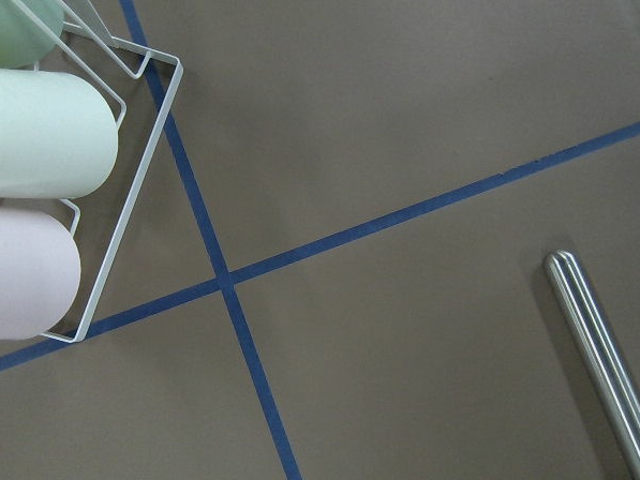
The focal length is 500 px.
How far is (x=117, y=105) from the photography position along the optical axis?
39.0cm

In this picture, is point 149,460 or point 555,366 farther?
point 555,366

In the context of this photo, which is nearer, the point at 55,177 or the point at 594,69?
the point at 55,177

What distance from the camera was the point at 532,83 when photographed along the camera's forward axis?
16.14 inches

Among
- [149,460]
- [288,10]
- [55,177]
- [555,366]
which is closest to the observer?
[55,177]

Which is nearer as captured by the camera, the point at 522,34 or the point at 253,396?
the point at 253,396

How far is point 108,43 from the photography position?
0.394m

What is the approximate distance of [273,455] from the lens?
0.359m

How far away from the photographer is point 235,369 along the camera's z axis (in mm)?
366

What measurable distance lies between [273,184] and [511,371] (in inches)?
9.07

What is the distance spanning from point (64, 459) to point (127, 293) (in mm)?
123

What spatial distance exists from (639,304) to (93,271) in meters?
0.419

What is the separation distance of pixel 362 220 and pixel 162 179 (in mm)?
157

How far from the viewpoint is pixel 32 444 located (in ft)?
1.155

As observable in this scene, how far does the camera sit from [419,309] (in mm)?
379

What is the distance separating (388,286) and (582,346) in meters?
0.150

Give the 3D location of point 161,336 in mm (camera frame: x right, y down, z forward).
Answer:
(-117, 71, 367)

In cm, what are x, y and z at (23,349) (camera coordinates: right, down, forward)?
(-21.5, 8.0, 36.1)

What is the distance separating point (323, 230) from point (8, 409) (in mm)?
260

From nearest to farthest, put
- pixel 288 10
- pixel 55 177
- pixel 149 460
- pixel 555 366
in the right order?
pixel 55 177
pixel 149 460
pixel 555 366
pixel 288 10

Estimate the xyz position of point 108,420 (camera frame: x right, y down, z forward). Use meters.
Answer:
(-0.151, 0.129, 0.357)

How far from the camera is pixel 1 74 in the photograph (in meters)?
0.244

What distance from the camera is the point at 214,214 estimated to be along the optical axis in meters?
0.382
